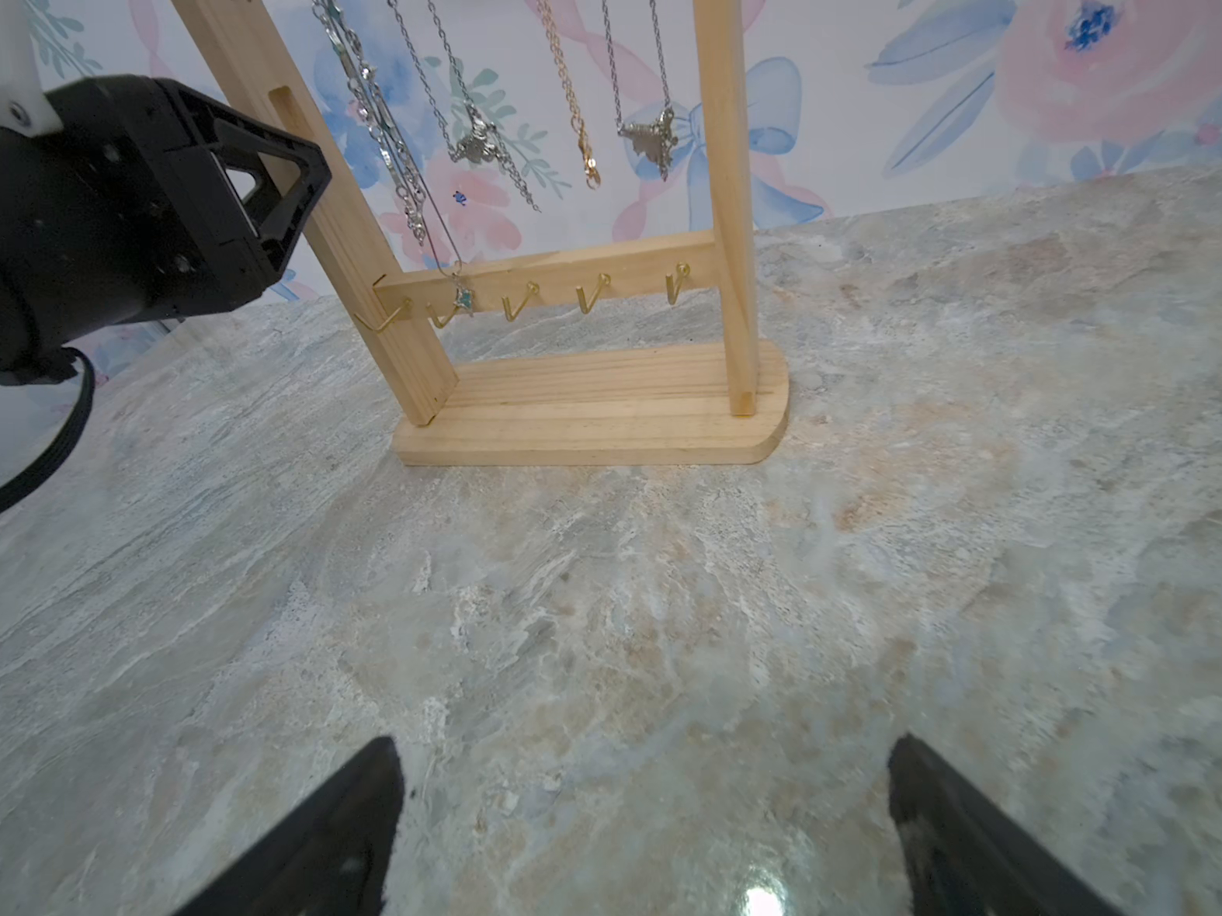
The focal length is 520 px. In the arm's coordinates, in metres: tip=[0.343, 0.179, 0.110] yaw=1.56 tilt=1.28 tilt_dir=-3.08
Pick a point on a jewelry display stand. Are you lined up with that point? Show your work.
Jewelry display stand: at (693, 402)
Going straight down, the gripper lands at: (728, 886)
Error right in the image ≈ 0.002 m
Error up in the image ≈ 0.209 m
Image right, in the arm's axes = (cos(yaw), sin(yaw)) = (cos(1.56), sin(1.56)) = (0.011, 1.000)
Image up, in the arm's axes = (-sin(yaw), cos(yaw)) = (-1.000, 0.011)
Move = error right × image right + error up × image up = 0.002 × (0.011, 1.000) + 0.209 × (-1.000, 0.011) = (-0.209, 0.004) m
Target = tip + move = (0.343, 0.179) + (-0.209, 0.004) = (0.134, 0.183) m
Length of the move = √((-0.209)² + 0.004²) = 0.209 m
Lined up (within 0.02 m)? 0.209 ≥ 0.02, so no
